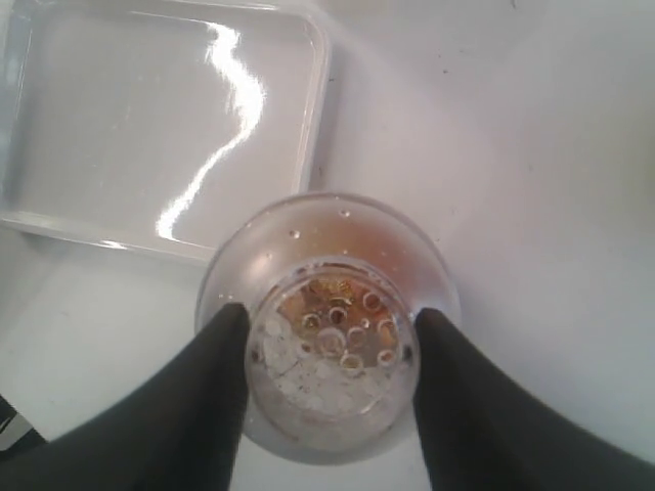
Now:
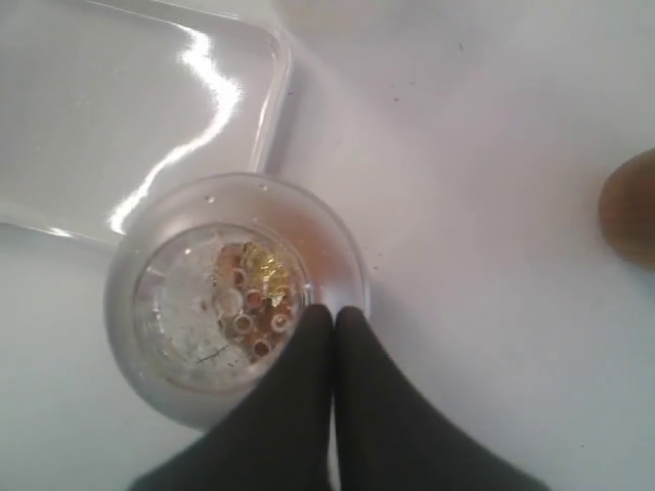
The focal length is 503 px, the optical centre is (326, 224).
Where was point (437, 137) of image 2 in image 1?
[494, 110]
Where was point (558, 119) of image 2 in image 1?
[632, 76]
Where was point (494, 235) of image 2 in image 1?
[566, 213]
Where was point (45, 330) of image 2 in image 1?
[113, 341]
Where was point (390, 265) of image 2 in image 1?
[452, 254]
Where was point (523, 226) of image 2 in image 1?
[599, 201]
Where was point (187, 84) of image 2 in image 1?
[224, 81]
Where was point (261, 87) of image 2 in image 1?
[299, 76]
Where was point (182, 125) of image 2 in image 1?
[223, 125]
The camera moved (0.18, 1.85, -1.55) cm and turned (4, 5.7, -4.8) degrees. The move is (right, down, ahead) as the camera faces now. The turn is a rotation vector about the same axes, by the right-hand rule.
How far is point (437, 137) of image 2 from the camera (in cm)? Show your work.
Match in image 1: (494, 110)
Lens distortion: small
Corrected for the turn = (494, 110) rotated by (-4, -5.7, 4.8) degrees = (445, 161)
Parallax in y = 161 - 137 = 24 px
Pixels from centre = 161 - 224 = -63 px
Depth = (focal length * move down - pixels from centre * move ahead) / parallax = (503 * 1.85 - (-63) * (-1.55)) / 24 = (930.55 - 97.65) / 24 = 832.9 / 24 = 34.7 cm
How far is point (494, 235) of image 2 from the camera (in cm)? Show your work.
Match in image 1: (566, 213)
Lens distortion: small
Corrected for the turn = (566, 213) rotated by (-4, -5.7, 4.8) degrees = (506, 265)
Parallax in y = 265 - 235 = 30 px
Pixels from centre = 265 - 224 = 41 px
Depth = (focal length * move down - pixels from centre * move ahead) / parallax = (503 * 1.85 - 41 * (-1.55)) / 30 = (930.55 - (-63.55)) / 30 = 994.1 / 30 = 33.1 cm
